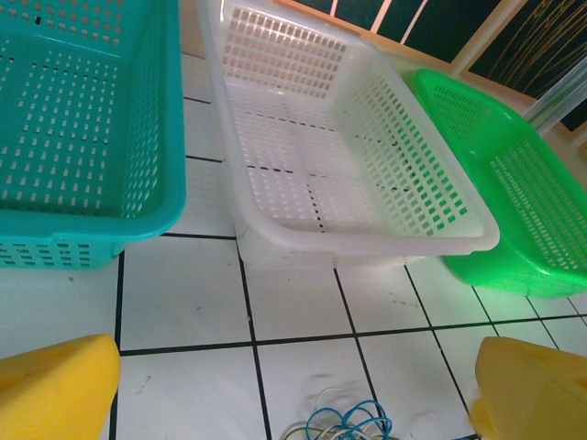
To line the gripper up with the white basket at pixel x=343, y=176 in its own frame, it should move 6.2 centimeters to the right and 8.2 centimeters down.
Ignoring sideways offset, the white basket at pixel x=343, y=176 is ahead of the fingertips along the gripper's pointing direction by 37.3 centimeters.
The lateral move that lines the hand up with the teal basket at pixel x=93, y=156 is 18.1 centimeters to the left.
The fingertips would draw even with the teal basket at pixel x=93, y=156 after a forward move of 24.6 centimeters.
